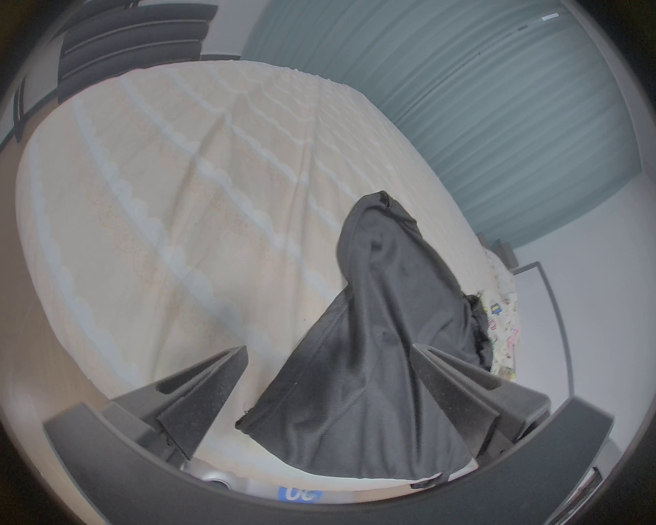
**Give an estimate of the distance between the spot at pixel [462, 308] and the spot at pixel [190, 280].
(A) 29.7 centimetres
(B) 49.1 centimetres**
(B) 49.1 centimetres

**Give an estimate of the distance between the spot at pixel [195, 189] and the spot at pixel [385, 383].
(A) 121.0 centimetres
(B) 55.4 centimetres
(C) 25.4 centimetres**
(C) 25.4 centimetres

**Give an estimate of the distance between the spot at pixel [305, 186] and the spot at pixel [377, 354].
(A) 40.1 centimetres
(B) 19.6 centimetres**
(B) 19.6 centimetres

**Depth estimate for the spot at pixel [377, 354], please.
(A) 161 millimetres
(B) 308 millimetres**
(A) 161 millimetres

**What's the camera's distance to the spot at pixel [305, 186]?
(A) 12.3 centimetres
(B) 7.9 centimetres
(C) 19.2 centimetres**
(C) 19.2 centimetres

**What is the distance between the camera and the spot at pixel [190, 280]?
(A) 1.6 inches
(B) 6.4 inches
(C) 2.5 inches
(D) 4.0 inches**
(D) 4.0 inches

